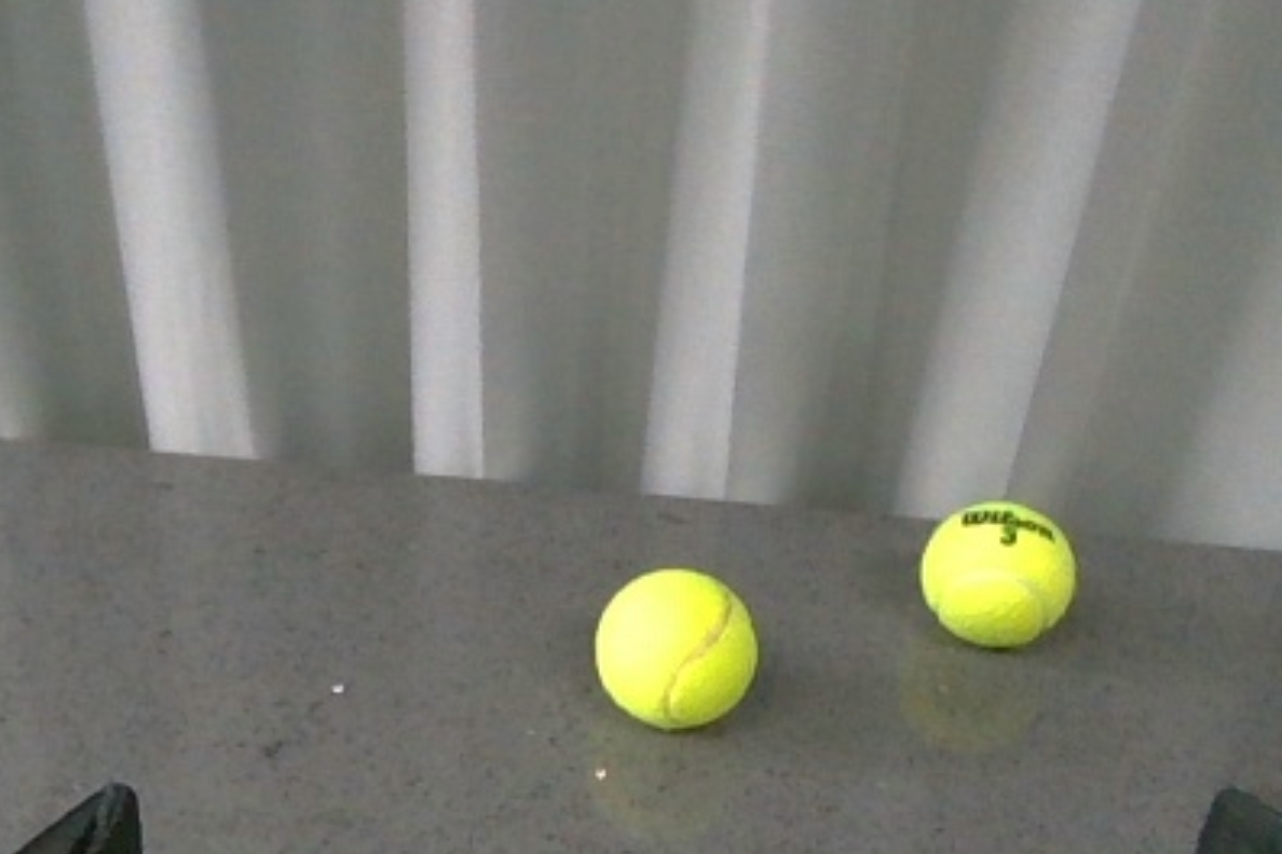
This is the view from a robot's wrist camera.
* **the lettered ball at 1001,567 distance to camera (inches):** 23.1
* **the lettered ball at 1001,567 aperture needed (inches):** 2.7
